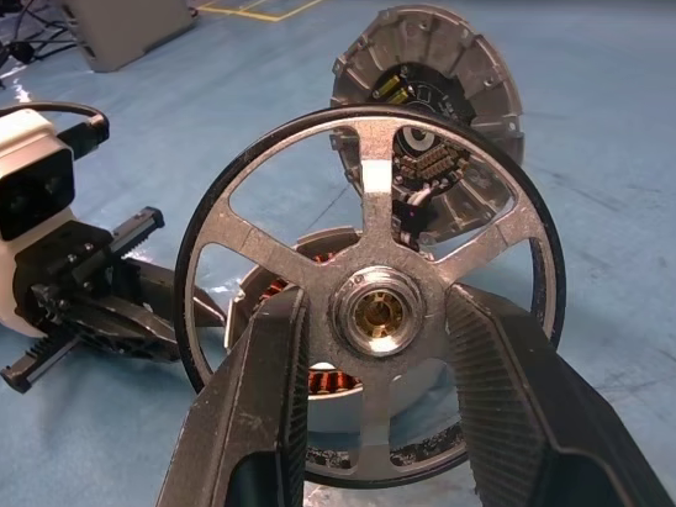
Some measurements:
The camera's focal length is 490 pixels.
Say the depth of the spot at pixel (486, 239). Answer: 4.1 inches.
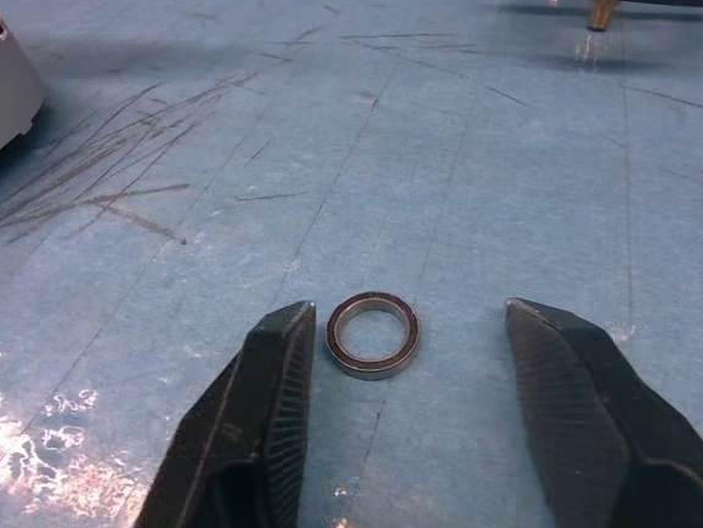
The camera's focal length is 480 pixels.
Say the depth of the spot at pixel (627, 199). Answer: 5.3 inches.
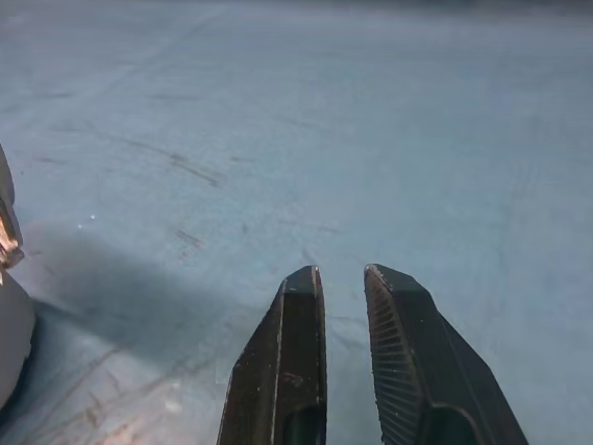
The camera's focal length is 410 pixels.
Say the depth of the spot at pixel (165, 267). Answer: 7.5 inches.
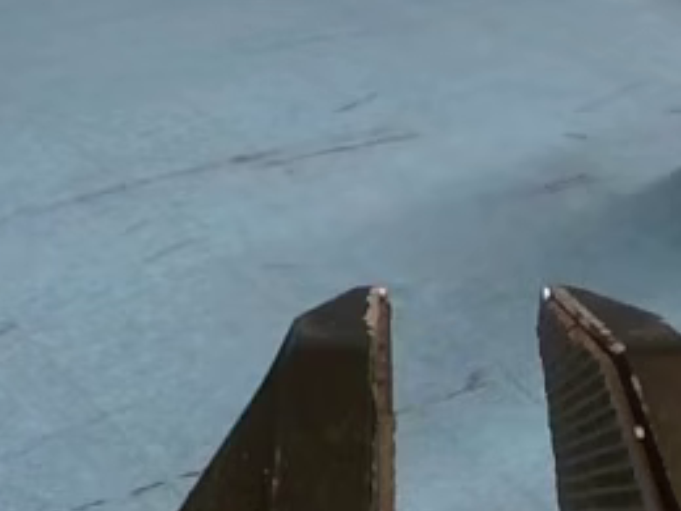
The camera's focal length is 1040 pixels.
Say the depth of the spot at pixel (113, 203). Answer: 8.5 inches.
